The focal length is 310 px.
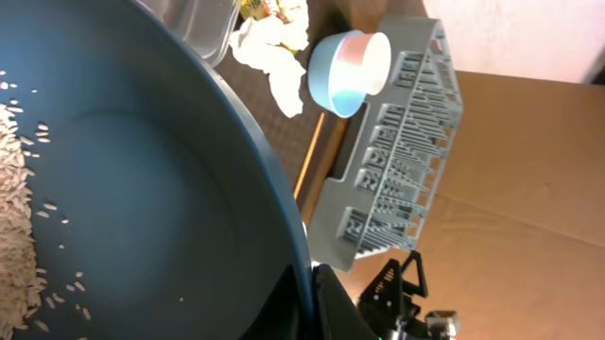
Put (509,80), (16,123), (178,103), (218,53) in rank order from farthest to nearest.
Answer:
(509,80), (218,53), (16,123), (178,103)

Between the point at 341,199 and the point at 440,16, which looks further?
the point at 440,16

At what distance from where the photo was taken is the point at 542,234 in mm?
858

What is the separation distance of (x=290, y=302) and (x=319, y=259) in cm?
49.3

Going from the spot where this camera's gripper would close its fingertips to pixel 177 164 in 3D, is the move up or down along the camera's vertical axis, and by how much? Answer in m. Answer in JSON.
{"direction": "up", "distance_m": 0.036}

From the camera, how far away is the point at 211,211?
124 millimetres

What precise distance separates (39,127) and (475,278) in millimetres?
1068

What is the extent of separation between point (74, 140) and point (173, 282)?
7.7 cm

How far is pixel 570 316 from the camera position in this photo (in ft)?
2.639

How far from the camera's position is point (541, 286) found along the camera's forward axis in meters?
0.842

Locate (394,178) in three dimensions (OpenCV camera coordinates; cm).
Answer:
(24.1, 2.2, 82.5)

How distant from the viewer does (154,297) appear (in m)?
0.140

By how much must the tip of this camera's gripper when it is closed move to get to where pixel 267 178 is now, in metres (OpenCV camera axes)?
(-0.008, -0.032, -0.022)

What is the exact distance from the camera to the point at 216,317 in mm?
128

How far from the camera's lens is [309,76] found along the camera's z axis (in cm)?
41.8

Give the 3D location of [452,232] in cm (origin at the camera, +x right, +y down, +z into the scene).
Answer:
(46.8, 19.7, 97.1)

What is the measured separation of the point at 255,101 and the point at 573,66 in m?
0.917

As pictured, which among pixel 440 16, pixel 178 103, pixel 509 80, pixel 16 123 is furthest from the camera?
pixel 509 80

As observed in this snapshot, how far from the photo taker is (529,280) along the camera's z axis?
85.7cm

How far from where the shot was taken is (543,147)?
2.899 feet

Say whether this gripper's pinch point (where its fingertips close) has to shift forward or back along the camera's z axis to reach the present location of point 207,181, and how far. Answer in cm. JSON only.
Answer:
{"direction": "forward", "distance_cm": 2.6}

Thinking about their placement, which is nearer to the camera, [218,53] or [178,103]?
[178,103]

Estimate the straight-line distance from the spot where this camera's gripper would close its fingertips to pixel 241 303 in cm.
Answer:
4.1

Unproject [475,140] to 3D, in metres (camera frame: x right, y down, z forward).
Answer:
(0.543, -0.098, 0.975)

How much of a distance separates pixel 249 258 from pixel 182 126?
56mm

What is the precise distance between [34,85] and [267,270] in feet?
0.395

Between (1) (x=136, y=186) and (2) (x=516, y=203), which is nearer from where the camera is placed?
(1) (x=136, y=186)
